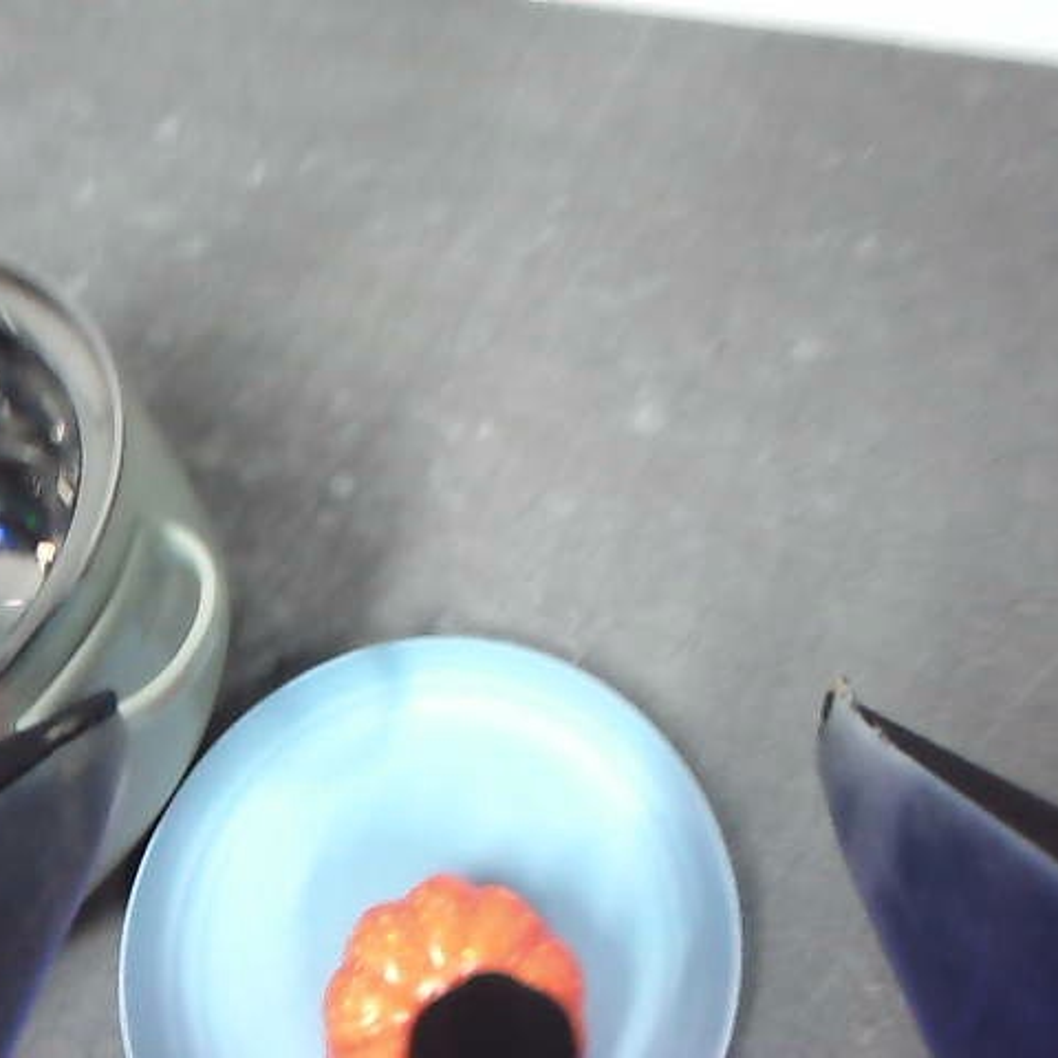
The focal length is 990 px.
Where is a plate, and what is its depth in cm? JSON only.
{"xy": [417, 759], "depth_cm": 37.5}
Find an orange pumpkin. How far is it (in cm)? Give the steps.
Location: (455, 931)
Endpoints: (334, 975), (569, 951)
Span in pixels = sqrt((569 - 334)^2 + (975 - 951)^2) = 236 px
Physical span: about 6.8 cm
Distance = focal length * physical span / span in pixels = 990 * 6.8 / 236 = 28.5 cm
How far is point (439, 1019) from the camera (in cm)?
27.3
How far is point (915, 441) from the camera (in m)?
0.449
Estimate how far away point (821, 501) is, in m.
0.435
